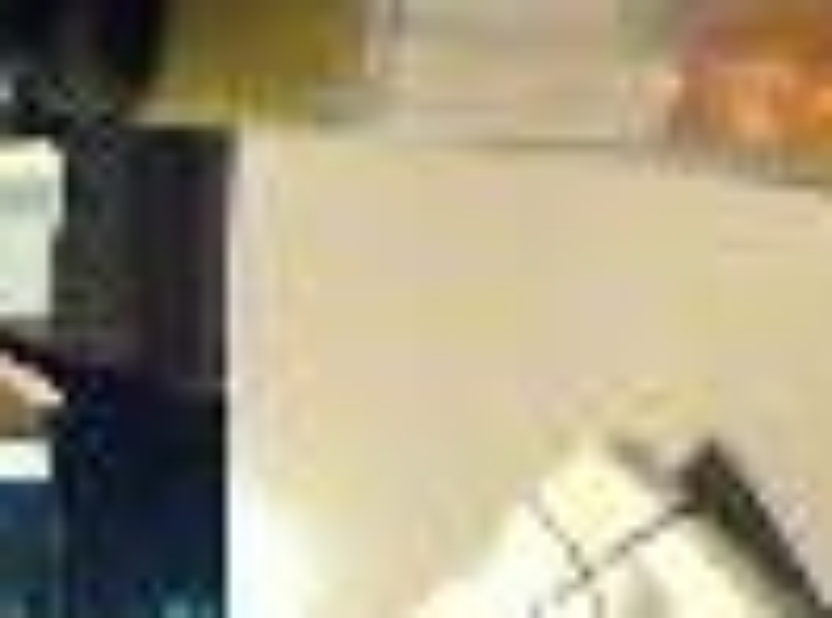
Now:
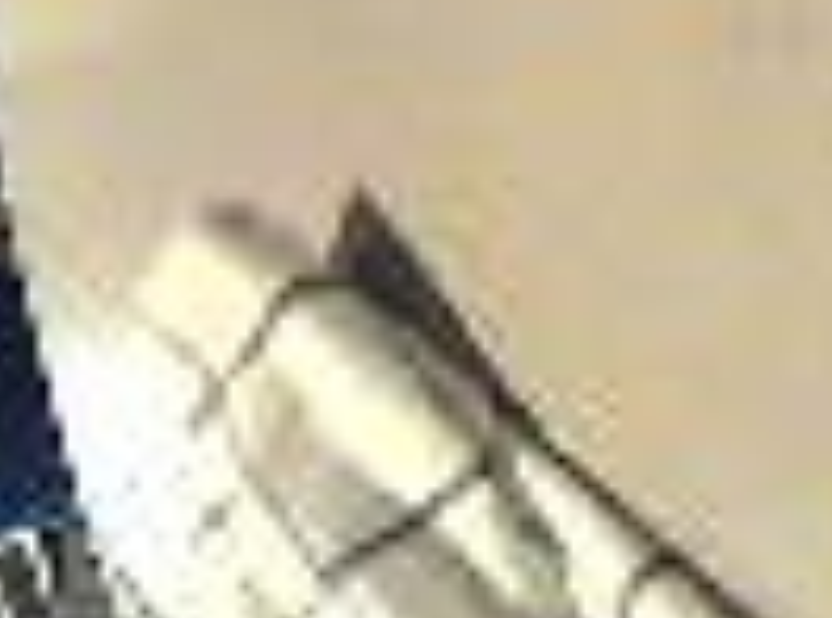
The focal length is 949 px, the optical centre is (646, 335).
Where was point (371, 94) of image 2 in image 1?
[743, 379]
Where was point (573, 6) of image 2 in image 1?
out of view
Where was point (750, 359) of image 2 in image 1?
out of view
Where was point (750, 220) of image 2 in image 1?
out of view
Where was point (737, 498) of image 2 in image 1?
out of view
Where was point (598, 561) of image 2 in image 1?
out of view
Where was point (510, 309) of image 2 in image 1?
out of view
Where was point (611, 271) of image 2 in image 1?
out of view
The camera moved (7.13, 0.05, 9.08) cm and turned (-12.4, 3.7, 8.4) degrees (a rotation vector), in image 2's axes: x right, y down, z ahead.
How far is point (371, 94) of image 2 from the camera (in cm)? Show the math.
Same point in image 1: (743, 379)
Lens distortion: too large to triangulate
Depth ≈ 20.9 cm
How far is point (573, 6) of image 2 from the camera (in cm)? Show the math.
Same point in image 1: out of view, so can't triangulate
Depth ≈ 15.6 cm
